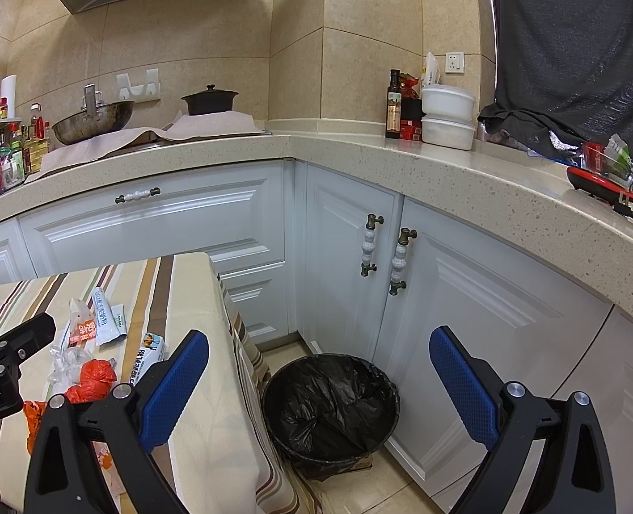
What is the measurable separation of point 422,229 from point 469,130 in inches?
21.07

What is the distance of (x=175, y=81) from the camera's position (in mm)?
867

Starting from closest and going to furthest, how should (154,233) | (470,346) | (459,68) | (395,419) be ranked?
(470,346)
(395,419)
(154,233)
(459,68)

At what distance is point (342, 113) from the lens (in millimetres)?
786

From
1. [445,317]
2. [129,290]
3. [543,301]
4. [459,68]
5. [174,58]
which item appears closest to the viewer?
[543,301]

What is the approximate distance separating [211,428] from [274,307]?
2.299ft

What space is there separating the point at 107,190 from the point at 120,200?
51 millimetres

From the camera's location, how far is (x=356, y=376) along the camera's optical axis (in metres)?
0.585

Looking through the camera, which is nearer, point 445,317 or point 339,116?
point 445,317

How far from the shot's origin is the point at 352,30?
65.8 centimetres

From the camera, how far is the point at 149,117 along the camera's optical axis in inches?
34.84

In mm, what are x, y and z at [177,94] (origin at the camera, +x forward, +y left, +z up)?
(903, 587, 685)

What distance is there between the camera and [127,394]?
0.061m

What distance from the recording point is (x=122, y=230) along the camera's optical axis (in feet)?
1.850

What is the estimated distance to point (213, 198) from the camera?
0.659 metres

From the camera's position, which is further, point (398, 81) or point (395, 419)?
point (398, 81)

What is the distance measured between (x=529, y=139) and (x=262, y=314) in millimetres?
1000

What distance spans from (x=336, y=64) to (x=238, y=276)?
72.3 centimetres

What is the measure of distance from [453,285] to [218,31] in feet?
4.241

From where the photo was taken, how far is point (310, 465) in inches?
16.24

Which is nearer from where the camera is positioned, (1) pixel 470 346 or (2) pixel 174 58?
(1) pixel 470 346

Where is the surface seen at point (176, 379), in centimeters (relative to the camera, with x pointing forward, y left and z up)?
(7.9, 4.9, -4.2)

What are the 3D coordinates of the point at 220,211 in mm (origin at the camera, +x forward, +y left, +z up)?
(683, 252, 119)
